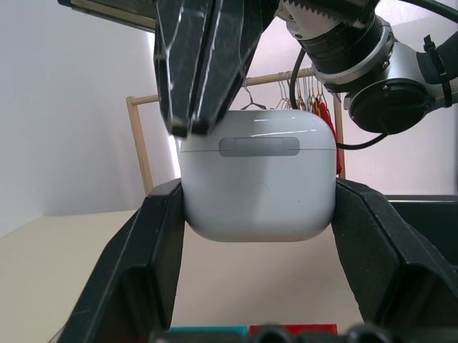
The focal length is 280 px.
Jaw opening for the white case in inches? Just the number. 1.9
